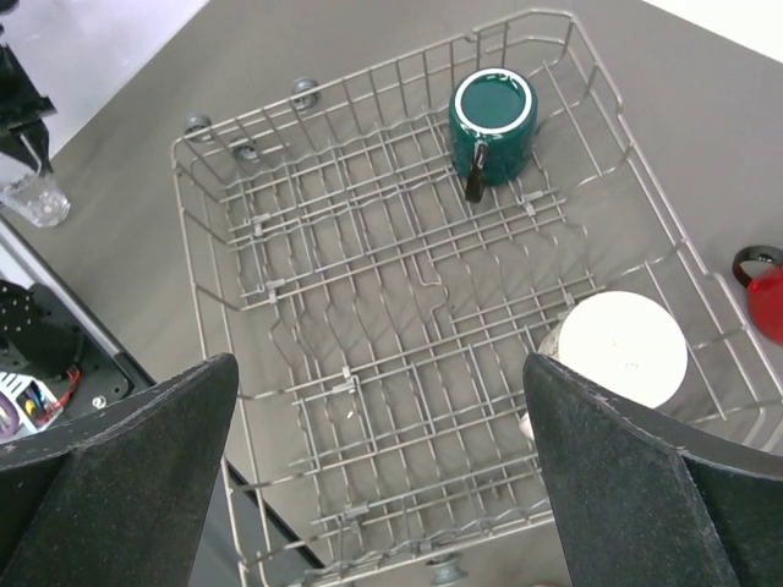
Question: A horizontal line sweeps up the photo from the bottom edge. Which of the red mug at (765,287) or the dark teal mug at (493,107) does it touch first?
Answer: The red mug

Question: Turned upside down by a half turn, would the image show the red mug at (765,287) in its left half?
Answer: Yes

Question: To find the red mug at (765,287) in the image after spotting the dark teal mug at (493,107), should I look right or left?
Answer: Right

